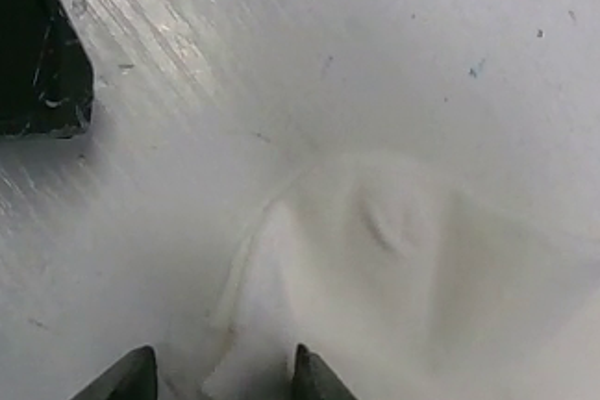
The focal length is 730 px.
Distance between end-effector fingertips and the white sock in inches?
Approximately 2.8 inches.
